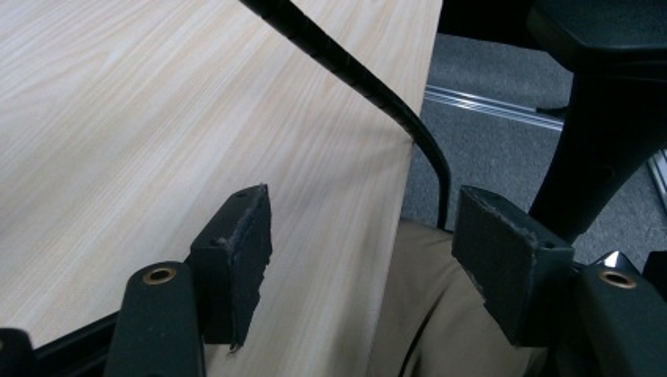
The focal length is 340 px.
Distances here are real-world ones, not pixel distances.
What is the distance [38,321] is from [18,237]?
48 mm

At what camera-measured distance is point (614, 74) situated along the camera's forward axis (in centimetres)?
22.4

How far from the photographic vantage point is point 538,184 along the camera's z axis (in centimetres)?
104.3

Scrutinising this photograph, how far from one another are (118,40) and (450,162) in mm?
974

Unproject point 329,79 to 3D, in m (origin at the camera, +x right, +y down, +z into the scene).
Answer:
(-0.003, -0.080, 0.250)

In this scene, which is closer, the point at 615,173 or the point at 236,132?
the point at 236,132

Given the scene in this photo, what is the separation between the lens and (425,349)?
0.21 metres

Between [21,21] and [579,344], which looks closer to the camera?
[579,344]

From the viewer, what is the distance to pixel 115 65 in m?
0.25

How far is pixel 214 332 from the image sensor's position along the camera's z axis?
0.07 meters

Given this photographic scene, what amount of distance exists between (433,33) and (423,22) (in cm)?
1.9

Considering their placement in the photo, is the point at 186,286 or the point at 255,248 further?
the point at 255,248

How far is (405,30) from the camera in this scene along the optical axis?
29.8 centimetres

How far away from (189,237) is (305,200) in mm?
61

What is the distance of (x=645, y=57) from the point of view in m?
0.22

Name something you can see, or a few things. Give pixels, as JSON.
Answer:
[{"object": "black cable", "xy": [354, 71]}]

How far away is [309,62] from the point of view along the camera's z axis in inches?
10.30

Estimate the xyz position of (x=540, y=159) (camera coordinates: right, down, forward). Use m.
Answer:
(0.672, -0.096, 1.104)
